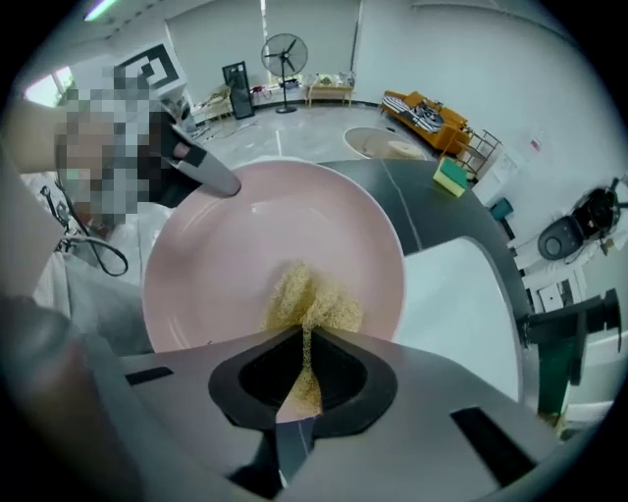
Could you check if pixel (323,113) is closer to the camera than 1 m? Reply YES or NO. NO.
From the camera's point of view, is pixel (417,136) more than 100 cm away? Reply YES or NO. YES.
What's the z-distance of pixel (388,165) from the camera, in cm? 21.5 cm.
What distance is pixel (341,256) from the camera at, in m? 0.127 m.
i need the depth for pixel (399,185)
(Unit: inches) 7.6 in.
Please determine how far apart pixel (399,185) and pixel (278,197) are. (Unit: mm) 176 mm.
